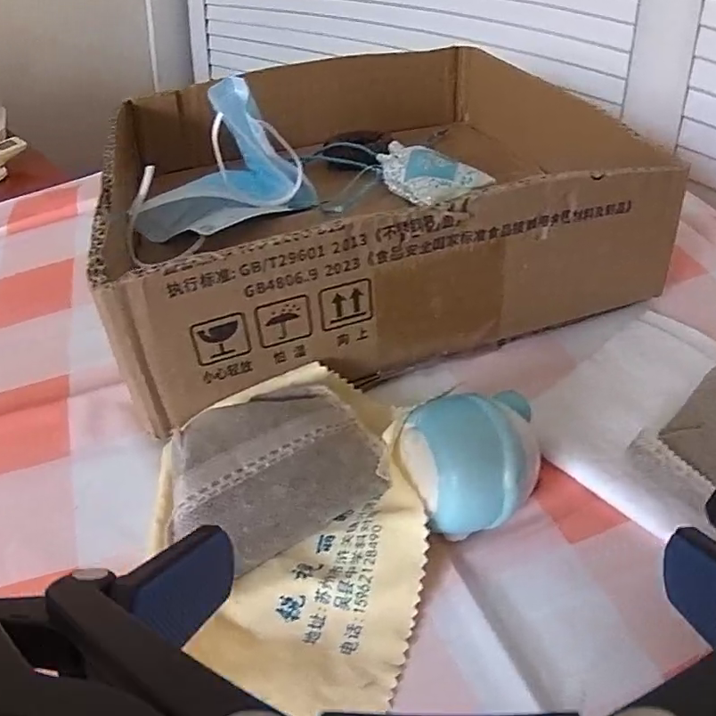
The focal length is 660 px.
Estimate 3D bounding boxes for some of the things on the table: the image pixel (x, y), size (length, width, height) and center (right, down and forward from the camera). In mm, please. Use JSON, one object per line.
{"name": "light blue round toy", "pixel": [472, 460], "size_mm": [44, 36, 42], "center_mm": [37, 40, 213]}

